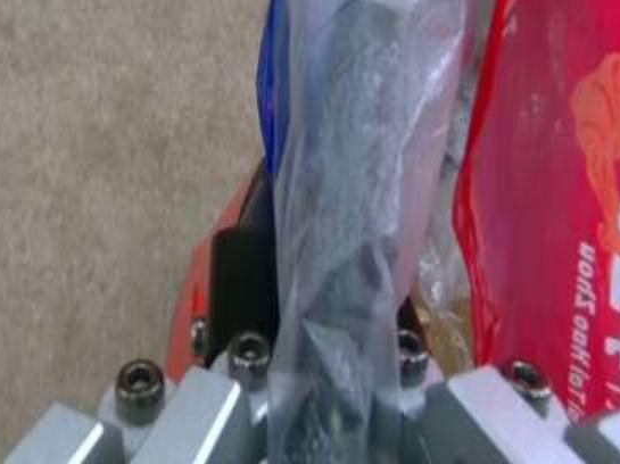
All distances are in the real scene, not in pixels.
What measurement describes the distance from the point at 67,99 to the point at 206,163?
5.21 inches

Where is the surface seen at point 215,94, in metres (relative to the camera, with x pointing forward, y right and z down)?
(0.508, -0.088, -0.096)

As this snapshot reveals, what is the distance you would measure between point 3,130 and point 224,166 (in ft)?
0.620

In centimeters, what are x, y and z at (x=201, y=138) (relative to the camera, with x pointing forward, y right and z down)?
(48.4, -9.6, -6.3)

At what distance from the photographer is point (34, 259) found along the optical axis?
1.313 feet

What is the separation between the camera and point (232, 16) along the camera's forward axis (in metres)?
0.558

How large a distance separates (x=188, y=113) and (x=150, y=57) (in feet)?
0.205

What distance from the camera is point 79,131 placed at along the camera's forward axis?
457 millimetres

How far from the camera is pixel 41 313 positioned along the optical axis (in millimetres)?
384

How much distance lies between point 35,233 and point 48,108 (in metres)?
0.097

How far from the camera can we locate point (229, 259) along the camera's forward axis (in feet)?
0.410

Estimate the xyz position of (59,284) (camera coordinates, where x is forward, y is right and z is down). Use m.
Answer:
(0.397, -0.188, 0.030)

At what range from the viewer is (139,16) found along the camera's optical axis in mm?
530

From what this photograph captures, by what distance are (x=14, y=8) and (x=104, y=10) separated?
0.085 m

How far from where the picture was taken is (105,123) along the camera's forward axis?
1.532 ft

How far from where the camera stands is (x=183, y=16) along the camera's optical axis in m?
0.542

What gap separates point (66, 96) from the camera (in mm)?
469
